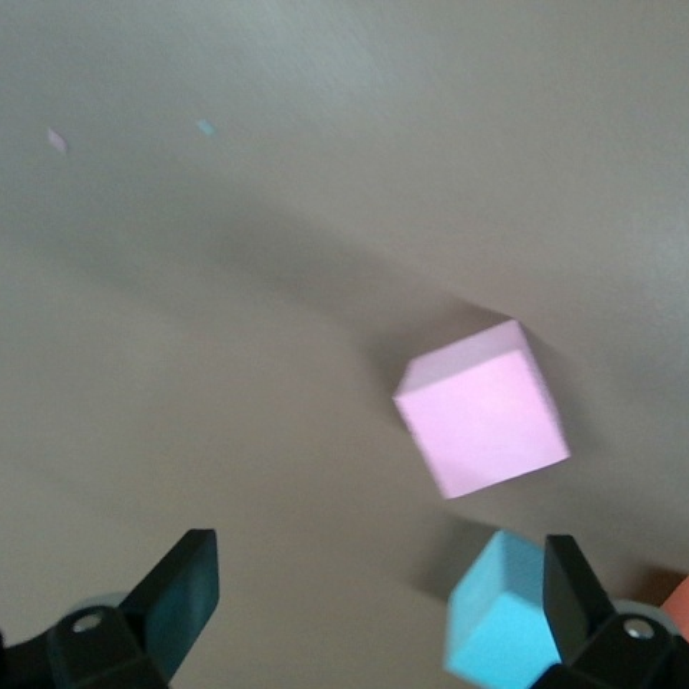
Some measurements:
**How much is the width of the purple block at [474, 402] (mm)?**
~67 mm

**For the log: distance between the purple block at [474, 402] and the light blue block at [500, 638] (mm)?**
~140 mm

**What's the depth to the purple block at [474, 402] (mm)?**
~262 mm

